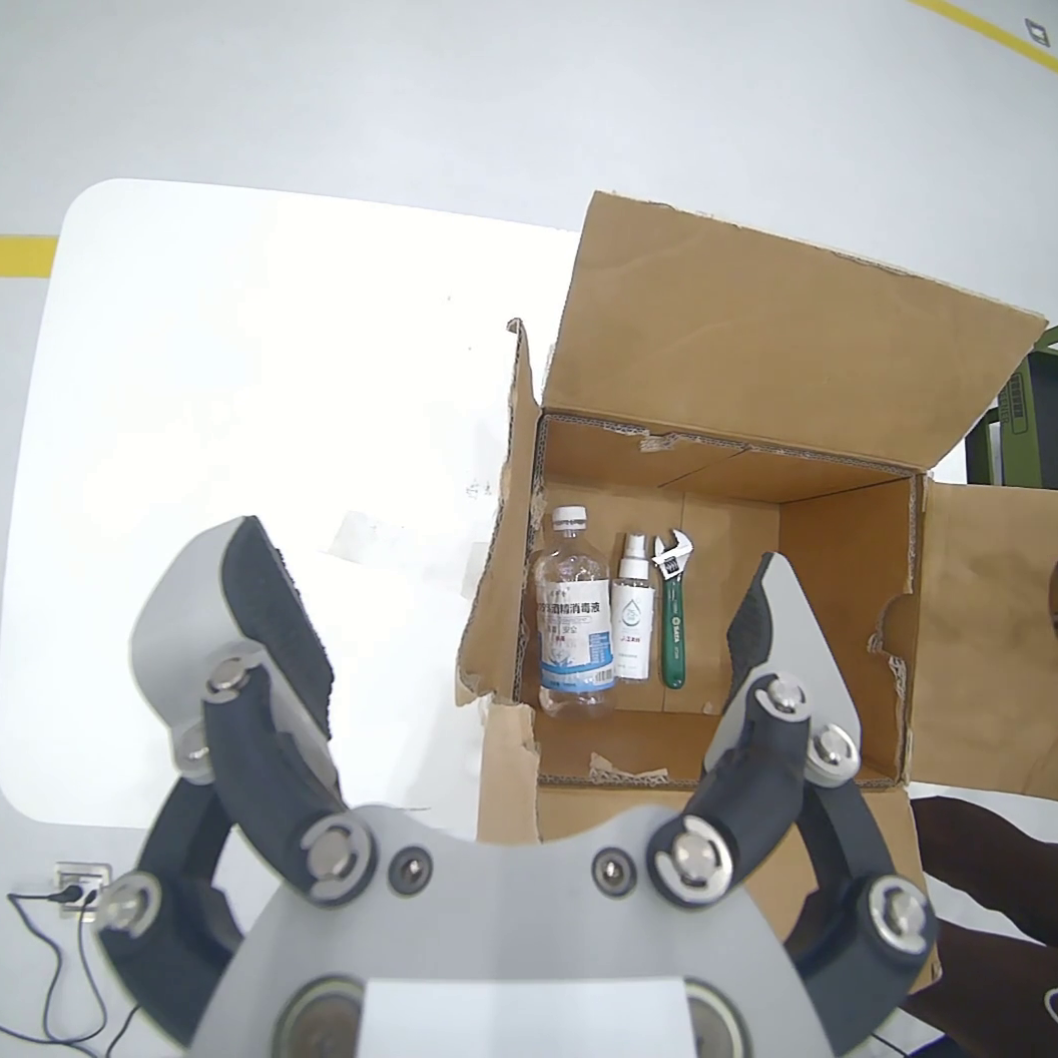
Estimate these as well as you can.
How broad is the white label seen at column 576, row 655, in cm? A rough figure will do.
6 centimetres

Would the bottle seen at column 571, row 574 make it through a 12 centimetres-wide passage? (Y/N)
Y

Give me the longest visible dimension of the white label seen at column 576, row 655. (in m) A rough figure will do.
0.09 metres

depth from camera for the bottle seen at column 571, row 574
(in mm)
402 millimetres

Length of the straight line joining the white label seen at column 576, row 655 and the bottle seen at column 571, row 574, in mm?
66 millimetres

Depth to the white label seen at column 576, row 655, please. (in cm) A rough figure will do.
39 centimetres

